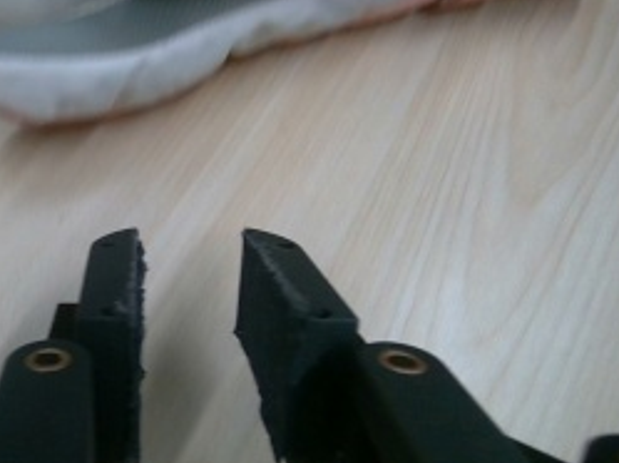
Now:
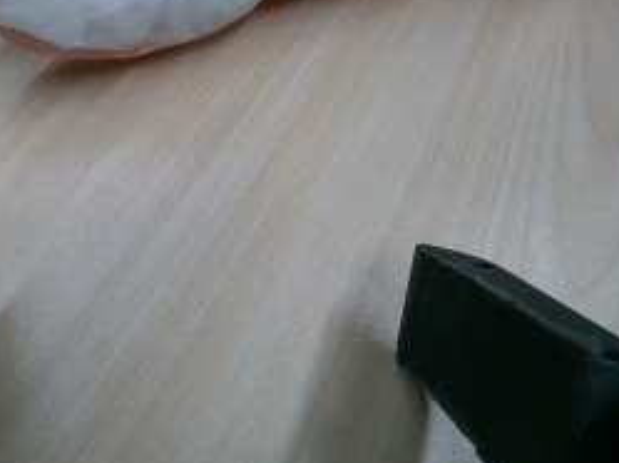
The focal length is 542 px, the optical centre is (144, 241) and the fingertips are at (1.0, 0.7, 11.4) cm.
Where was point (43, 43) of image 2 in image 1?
[20, 116]
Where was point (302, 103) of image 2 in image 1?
[255, 157]
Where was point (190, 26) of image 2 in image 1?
[152, 93]
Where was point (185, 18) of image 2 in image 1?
[147, 88]
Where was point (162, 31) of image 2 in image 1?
[127, 99]
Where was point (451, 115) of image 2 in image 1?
[387, 172]
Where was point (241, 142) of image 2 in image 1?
[199, 195]
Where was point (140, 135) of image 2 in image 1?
[109, 187]
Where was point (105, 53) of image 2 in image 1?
[76, 119]
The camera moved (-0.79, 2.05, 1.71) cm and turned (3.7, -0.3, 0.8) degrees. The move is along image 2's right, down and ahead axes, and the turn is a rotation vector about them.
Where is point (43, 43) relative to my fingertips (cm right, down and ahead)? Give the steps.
Same point in image 1: (20, 116)
Lens distortion: small
Corrected for the turn = (20, 116) rotated by (-3.7, 0.3, -0.8) degrees = (23, 154)
Shift in y = 154 - 43 = 111 px
Pixels from centre = 154 - 241 = -87 px
Depth = (focal length · move down - pixels from centre · move ahead) / shift = (542 · 2.05 - (-87) · 1.71) / 111 = (1111.1 - (-148.77)) / 111 = 1259.87 / 111 = 11.4 cm
Right of the camera = (x - centre x) · depth / focal length = (43 - 144) · 11.4 / 542 = -2.1 cm
Down from the camera = (y - centre y) · depth / focal length = (43 - 241) · 11.4 / 542 = -4.2 cm
Offset = (right, down, depth) - fingertips = (-2.1, -4.2, 11.4) - (1.0, 0.7, 11.4) = (-3.1, -4.9, 0.0) cm
If I closed now, would that point be between the fingertips? no
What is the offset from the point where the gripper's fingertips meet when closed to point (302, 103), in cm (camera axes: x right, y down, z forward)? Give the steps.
Same point in image 1: (255, 157)
Lens distortion: small
Corrected for the turn = (255, 157) rotated by (-3.7, 0.3, -0.8) degrees = (256, 191)
Shift in y = 191 - 103 = 88 px
Pixels from centre = 191 - 241 = -50 px
Depth = (focal length · move down - pixels from centre · move ahead) / shift = (542 · 2.05 - (-50) · 1.71) / 88 = (1111.1 - (-85.5)) / 88 = 1196.6 / 88 = 13.6 cm
Right of the camera = (x - centre x) · depth / focal length = (302 - 144) · 13.6 / 542 = 4.0 cm
Down from the camera = (y - centre y) · depth / focal length = (103 - 241) · 13.6 / 542 = -3.5 cm
Offset = (right, down, depth) - fingertips = (4.0, -3.5, 13.6) - (1.0, 0.7, 11.4) = (3.0, -4.2, 2.2) cm
If I closed now, would that point be between the fingertips? no
